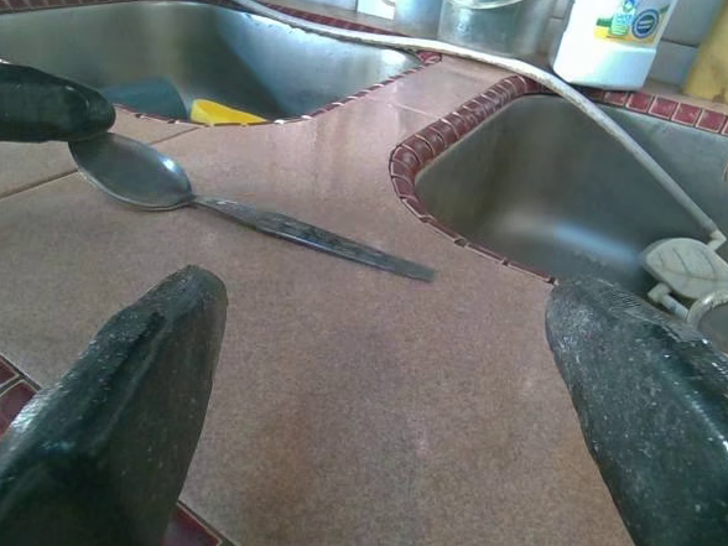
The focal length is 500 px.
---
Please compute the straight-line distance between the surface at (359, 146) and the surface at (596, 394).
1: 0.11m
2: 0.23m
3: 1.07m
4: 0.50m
2
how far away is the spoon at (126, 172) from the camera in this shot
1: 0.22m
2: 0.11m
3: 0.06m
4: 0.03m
1
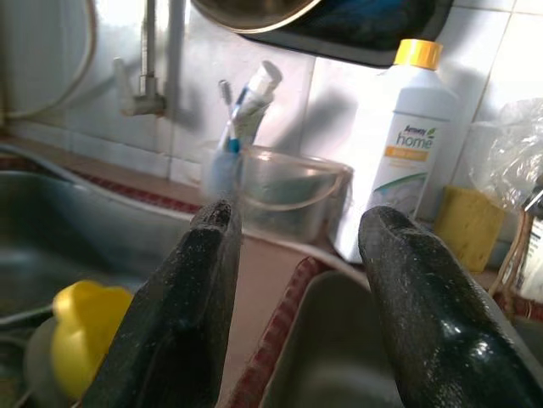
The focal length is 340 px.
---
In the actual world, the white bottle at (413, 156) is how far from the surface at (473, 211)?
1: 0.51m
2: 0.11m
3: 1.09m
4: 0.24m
2
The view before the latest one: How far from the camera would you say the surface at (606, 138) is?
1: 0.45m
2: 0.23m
1
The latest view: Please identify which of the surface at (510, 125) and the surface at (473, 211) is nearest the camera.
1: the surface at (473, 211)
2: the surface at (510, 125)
2
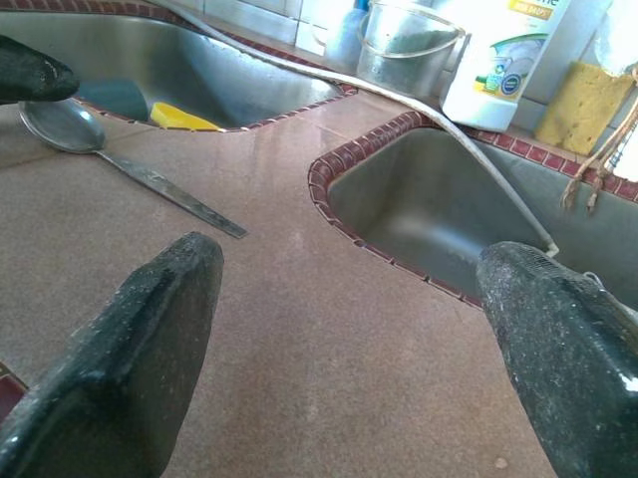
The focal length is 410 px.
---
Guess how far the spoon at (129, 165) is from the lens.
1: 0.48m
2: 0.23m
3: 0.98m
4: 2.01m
2
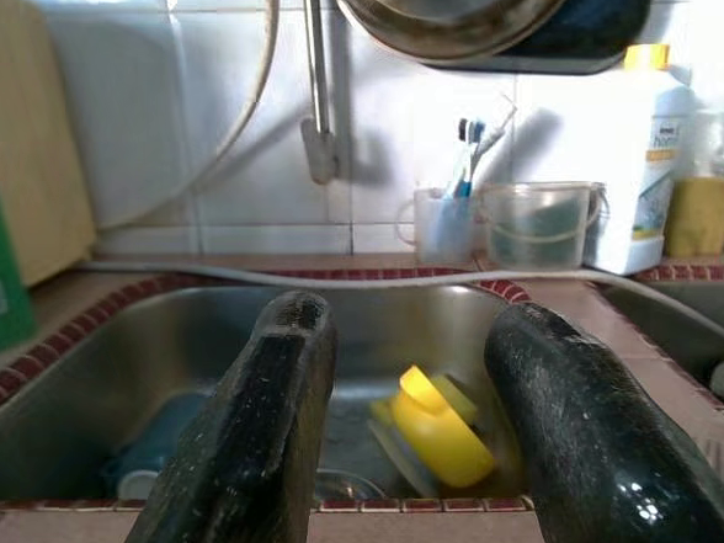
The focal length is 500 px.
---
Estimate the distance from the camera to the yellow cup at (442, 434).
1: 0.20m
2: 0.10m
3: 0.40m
3
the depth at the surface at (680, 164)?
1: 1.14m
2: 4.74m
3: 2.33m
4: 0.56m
4
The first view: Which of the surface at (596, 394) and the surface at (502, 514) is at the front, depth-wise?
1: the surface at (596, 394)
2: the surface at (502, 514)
1
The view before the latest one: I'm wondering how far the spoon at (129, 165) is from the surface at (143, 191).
0.03m
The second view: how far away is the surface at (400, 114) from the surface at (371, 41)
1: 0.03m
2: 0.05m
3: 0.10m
3
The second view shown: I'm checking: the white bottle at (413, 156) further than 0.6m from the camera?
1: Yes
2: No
2
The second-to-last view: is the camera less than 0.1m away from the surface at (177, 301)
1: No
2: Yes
2
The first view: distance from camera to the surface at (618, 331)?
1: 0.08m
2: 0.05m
1
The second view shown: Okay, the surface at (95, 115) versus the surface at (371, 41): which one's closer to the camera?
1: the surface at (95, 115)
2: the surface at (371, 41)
2
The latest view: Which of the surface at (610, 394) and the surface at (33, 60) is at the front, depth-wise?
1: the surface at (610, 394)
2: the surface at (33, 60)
1
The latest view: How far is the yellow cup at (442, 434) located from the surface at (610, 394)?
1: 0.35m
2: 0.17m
1
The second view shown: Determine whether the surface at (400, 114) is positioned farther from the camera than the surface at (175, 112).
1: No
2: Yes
1
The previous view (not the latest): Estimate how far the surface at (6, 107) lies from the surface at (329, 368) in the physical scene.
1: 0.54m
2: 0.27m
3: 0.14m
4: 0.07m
2
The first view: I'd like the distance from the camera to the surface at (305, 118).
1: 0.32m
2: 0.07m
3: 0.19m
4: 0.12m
1
